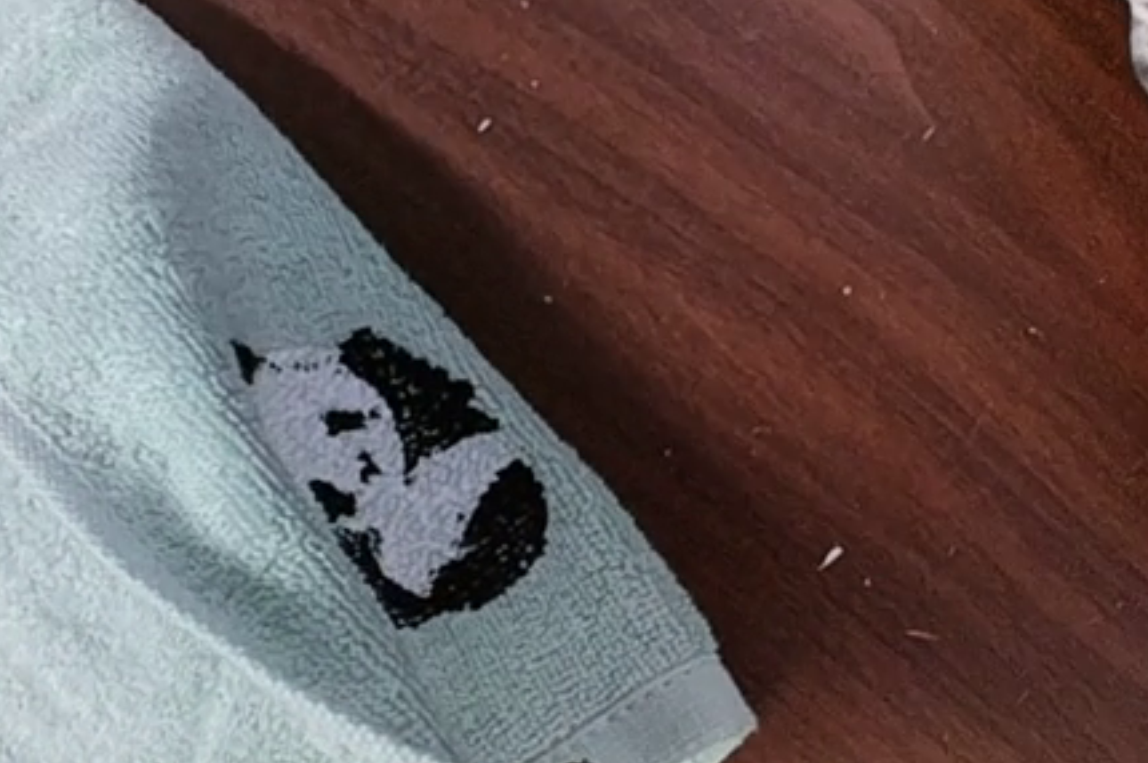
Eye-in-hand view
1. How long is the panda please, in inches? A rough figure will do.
2 inches
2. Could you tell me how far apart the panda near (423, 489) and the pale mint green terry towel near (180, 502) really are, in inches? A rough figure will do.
2 inches
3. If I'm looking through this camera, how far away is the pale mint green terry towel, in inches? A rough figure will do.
6 inches
